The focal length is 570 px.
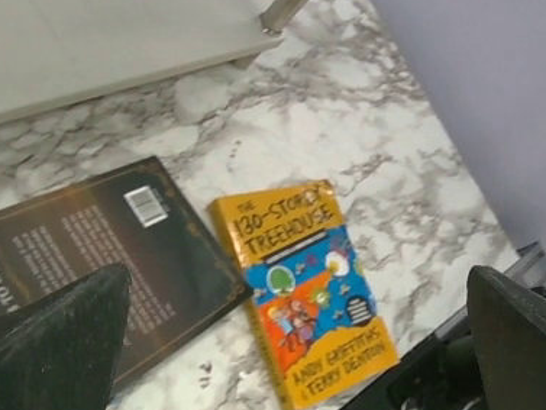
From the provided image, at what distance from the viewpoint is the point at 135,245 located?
1.445 ft

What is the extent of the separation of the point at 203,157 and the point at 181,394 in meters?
0.222

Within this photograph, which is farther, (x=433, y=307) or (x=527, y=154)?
(x=527, y=154)

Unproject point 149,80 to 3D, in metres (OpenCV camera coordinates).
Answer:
(-0.102, -0.104, 0.485)

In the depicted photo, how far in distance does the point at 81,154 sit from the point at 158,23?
0.132 meters

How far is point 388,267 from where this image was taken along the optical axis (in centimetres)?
63.3

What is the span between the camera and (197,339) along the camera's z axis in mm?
471

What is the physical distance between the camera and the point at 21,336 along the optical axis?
9.9 cm

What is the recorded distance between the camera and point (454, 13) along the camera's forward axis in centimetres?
80.3

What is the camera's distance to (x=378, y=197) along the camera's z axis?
26.54 inches

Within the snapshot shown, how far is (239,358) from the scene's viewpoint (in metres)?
0.484

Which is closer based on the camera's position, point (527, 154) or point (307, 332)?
point (307, 332)

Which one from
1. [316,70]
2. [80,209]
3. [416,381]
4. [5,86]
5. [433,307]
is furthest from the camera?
[316,70]

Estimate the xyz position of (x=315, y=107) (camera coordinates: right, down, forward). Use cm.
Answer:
(5.1, -11.6, 67.8)

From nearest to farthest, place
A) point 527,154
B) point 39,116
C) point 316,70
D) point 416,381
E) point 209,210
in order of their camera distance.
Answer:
point 39,116, point 209,210, point 416,381, point 316,70, point 527,154

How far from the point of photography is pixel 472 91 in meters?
0.814

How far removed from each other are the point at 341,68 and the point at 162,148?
311 mm

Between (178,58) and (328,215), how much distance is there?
0.207 meters

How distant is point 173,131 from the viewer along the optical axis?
21.52 inches

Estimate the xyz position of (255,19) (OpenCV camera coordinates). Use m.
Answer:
(-0.017, -0.189, 0.583)

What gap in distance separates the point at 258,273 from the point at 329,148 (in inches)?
8.51

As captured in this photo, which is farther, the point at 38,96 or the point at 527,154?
the point at 527,154

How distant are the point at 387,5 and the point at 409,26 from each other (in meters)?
0.052
